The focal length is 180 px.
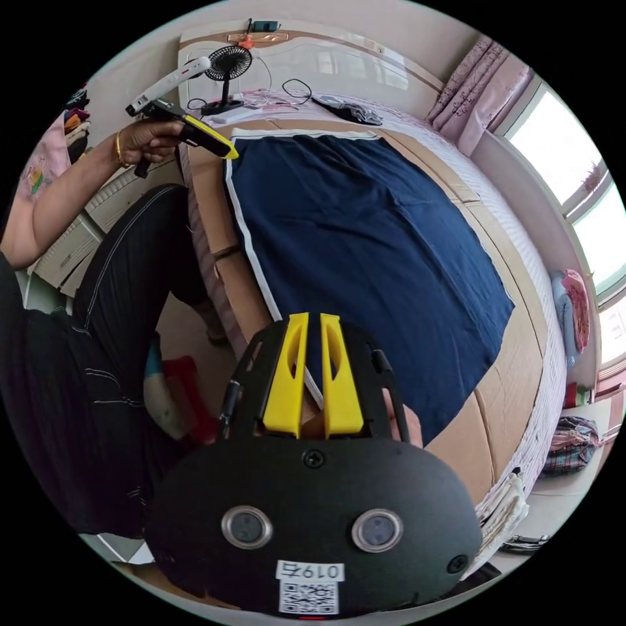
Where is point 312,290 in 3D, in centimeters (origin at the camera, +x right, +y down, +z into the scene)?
(-0.2, -4.5, 27.9)

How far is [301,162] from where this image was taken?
1.180 feet

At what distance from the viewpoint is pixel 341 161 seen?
392mm

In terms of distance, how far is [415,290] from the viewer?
31.0 cm

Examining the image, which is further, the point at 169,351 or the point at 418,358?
the point at 169,351

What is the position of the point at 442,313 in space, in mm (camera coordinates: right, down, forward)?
(251, -11, 303)

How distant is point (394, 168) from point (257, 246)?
0.555 meters

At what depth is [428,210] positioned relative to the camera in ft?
1.358

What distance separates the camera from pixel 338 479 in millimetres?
40

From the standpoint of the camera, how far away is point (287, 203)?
317 mm

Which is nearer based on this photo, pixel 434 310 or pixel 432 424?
pixel 432 424

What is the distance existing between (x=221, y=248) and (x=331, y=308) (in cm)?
21.6

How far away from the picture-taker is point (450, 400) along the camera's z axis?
25.9cm

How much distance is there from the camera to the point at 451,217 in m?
0.437

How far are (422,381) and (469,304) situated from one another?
231 mm

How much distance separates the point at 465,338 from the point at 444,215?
39.8 centimetres

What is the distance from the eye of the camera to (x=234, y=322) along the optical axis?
0.264m

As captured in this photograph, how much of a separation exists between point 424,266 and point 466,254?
0.219 metres

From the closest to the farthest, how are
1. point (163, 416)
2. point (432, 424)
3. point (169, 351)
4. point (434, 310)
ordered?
point (432, 424) < point (434, 310) < point (163, 416) < point (169, 351)

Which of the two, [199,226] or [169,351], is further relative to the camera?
[169,351]

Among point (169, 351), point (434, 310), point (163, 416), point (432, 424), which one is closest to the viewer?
point (432, 424)

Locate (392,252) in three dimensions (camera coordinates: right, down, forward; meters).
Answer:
(0.157, -0.132, 0.327)

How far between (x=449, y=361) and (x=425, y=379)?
0.069 meters
